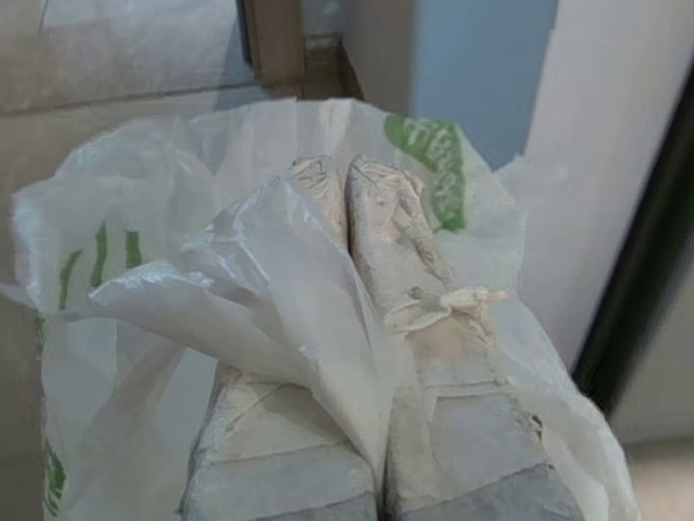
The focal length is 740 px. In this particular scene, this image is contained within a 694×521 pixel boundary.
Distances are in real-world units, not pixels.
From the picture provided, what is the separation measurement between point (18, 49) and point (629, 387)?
1146 millimetres

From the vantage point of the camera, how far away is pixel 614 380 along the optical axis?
2.220 ft

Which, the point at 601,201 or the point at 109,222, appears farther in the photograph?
the point at 601,201

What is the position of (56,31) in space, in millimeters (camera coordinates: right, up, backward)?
(-541, 426, -1304)

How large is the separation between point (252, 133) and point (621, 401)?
0.518 metres

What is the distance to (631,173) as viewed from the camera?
530 mm

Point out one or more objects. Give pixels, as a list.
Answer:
- trash bag (138, 290)

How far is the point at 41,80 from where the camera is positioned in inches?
47.61

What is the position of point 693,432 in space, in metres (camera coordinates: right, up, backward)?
(0.337, -0.167, -0.764)

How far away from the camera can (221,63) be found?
1.230 meters

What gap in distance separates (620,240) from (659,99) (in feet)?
0.440

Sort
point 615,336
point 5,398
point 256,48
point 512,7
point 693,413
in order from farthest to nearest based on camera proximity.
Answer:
1. point 256,48
2. point 5,398
3. point 693,413
4. point 615,336
5. point 512,7

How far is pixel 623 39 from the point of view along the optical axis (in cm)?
44.1

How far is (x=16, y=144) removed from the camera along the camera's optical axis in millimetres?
1104

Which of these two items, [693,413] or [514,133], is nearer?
[514,133]

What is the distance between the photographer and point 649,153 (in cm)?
51.8

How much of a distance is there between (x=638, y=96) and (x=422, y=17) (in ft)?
0.884

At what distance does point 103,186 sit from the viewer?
0.838 feet
